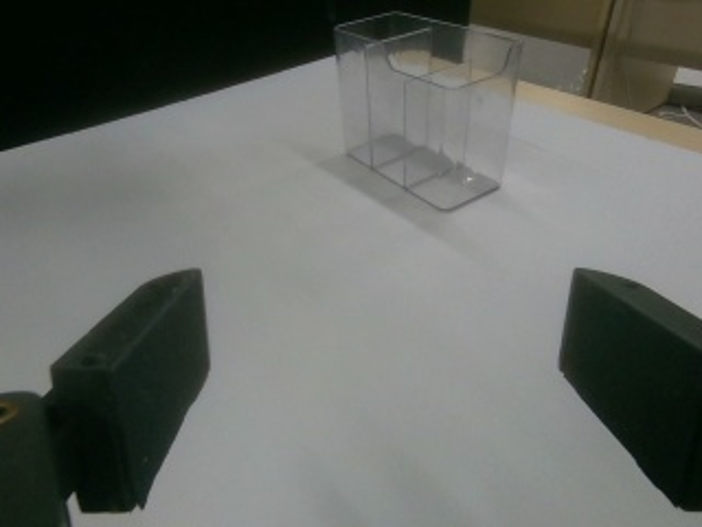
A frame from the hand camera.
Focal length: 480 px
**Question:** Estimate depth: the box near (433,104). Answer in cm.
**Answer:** 29.2 centimeters.

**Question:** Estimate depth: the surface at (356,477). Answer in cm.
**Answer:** 19.6 centimeters.

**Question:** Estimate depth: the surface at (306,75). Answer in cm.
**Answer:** 56.1 centimeters.

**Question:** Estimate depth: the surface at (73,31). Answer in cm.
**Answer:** 76.9 centimeters.

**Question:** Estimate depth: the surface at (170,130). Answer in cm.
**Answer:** 47.0 centimeters.

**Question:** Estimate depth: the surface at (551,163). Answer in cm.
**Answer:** 37.4 centimeters.

